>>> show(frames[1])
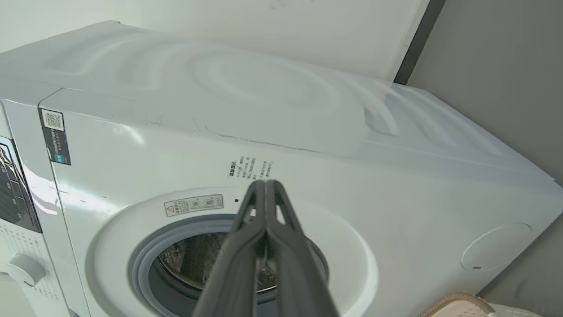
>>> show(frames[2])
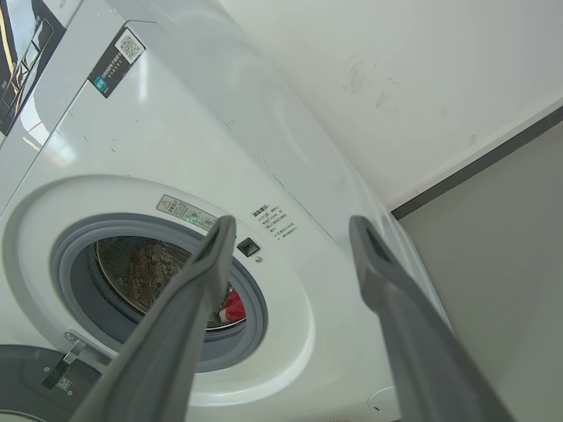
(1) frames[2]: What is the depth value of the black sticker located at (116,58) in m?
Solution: Around 0.267 meters.
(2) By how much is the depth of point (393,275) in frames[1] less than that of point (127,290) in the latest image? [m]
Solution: 0.153 meters.
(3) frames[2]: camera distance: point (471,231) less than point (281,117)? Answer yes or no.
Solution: No.
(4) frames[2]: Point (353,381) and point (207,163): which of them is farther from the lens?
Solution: Point (353,381).
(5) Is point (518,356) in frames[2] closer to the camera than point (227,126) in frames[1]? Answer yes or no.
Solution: No.
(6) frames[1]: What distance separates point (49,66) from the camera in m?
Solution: Around 0.354 meters.
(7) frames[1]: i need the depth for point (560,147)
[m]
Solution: Around 0.476 meters.
